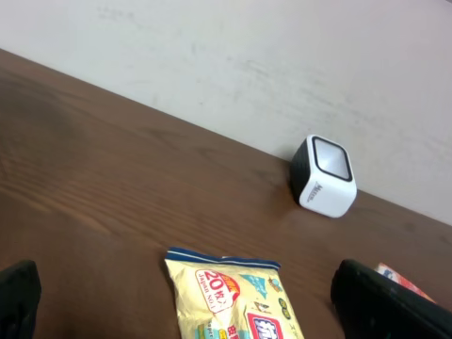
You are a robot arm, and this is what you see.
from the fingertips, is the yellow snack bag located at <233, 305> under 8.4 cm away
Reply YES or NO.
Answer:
NO.
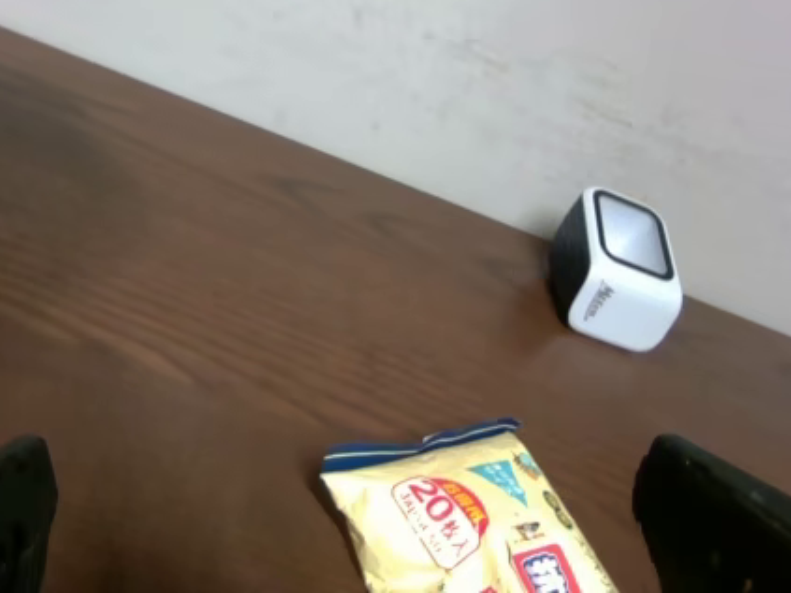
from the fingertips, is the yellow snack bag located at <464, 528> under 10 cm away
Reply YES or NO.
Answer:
NO.
